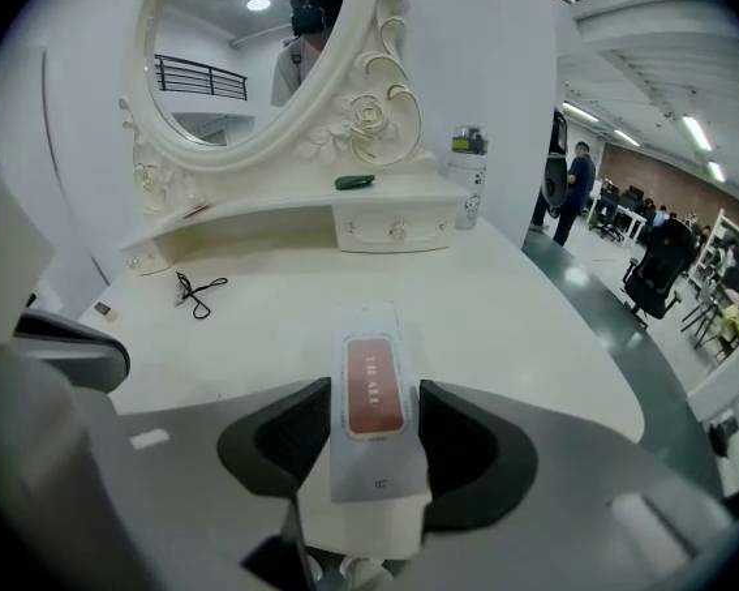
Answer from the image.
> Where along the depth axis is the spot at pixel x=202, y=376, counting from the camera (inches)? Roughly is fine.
It's about 6 in away.
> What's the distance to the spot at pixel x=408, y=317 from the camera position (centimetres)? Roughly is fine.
Somewhere near 19 cm.
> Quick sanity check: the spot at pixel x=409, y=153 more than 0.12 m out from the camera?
Yes.
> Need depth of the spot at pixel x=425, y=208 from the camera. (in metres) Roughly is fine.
I'd say 0.23 m.
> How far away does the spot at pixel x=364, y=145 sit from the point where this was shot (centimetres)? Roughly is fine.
It's 27 cm away.
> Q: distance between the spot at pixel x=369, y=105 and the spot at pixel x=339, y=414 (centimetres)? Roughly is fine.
Best guess: 37 cm.
